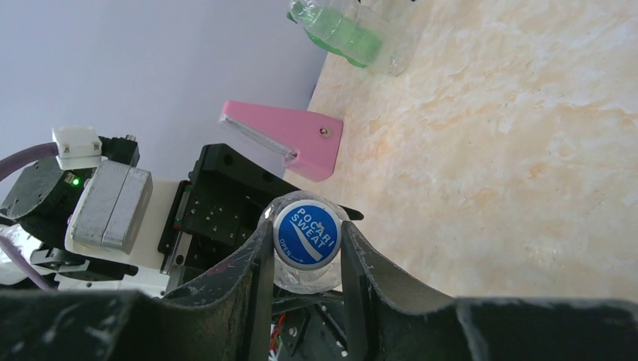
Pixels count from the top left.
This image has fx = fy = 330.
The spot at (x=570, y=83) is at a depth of 9.8 inches.
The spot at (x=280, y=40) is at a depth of 31.2 inches.
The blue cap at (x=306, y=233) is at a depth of 5.1 inches.
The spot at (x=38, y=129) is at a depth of 25.1 inches.
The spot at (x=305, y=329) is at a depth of 18.5 inches.
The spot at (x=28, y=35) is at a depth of 24.0 inches.
